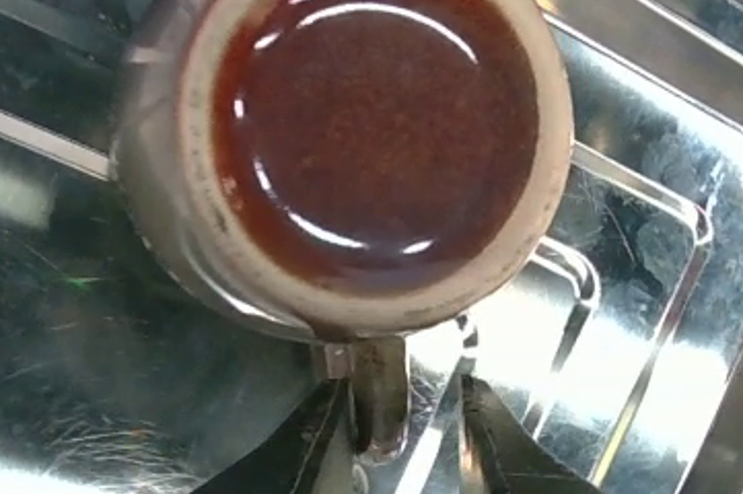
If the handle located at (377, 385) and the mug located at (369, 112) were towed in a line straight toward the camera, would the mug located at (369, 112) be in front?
yes
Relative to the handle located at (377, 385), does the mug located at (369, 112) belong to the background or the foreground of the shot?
the foreground
